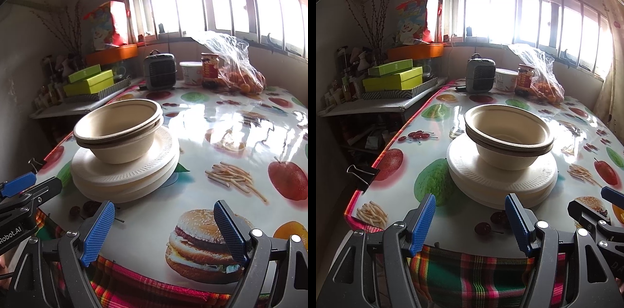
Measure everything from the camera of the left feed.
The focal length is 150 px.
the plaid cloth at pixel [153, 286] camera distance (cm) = 10.1
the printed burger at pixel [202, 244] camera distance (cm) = 12.6
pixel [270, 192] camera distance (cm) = 15.1
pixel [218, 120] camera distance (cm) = 30.2
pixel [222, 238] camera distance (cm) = 12.6
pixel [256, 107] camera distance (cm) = 34.3
